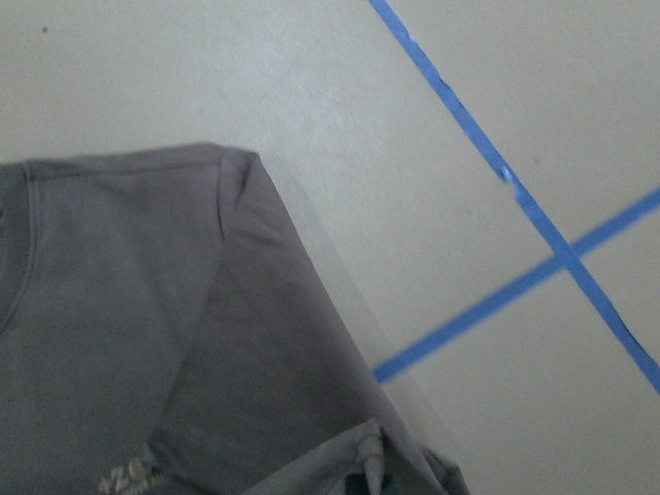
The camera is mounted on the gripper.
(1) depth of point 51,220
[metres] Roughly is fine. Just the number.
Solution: 0.29
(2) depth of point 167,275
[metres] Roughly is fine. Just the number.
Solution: 0.28
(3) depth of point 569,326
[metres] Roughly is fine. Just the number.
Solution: 0.27
